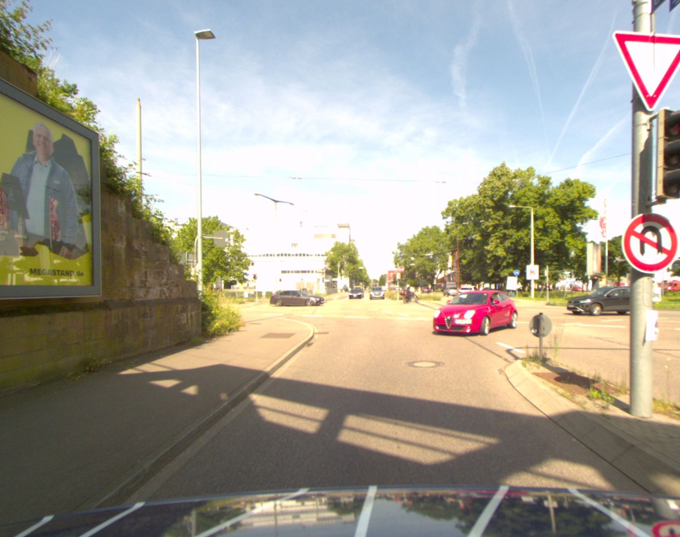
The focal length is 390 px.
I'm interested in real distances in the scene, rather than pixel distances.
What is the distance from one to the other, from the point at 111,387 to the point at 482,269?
67971 millimetres

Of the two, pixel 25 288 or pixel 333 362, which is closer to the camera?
pixel 25 288

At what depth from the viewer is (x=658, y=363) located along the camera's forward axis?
761cm

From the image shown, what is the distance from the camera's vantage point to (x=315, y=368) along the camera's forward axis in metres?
8.24

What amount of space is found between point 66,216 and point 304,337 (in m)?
7.51

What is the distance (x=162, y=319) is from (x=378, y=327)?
8785mm

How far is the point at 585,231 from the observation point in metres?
57.7

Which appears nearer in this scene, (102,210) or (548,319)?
(102,210)

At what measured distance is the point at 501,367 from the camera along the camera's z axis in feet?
24.8

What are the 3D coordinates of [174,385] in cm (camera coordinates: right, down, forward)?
(-273, 198, 670)

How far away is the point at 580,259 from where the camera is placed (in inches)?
2381

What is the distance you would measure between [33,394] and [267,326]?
11.2 m

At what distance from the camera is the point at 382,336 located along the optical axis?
43.2ft

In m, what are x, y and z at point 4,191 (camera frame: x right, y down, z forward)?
(-4.27, -0.96, 5.52)

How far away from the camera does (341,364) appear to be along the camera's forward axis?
8620mm

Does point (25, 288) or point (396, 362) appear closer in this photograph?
point (25, 288)

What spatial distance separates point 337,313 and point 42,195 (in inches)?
733

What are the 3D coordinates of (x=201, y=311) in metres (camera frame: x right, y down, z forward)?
(-4.08, 1.35, 12.13)

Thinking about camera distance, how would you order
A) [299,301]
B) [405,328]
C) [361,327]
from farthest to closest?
[299,301] → [361,327] → [405,328]

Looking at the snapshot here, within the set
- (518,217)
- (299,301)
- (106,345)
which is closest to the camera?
(106,345)

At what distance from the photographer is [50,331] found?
6.35m

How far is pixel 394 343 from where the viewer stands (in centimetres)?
1140

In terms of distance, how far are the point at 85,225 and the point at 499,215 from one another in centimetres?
6186
